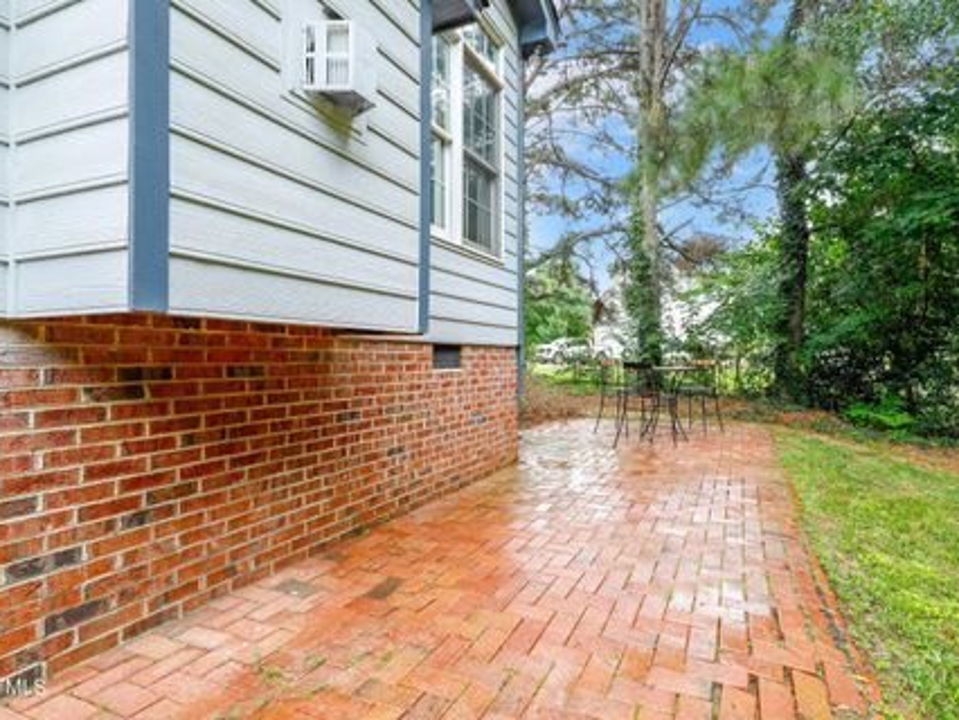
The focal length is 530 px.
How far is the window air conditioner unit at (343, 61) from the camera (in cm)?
193.3
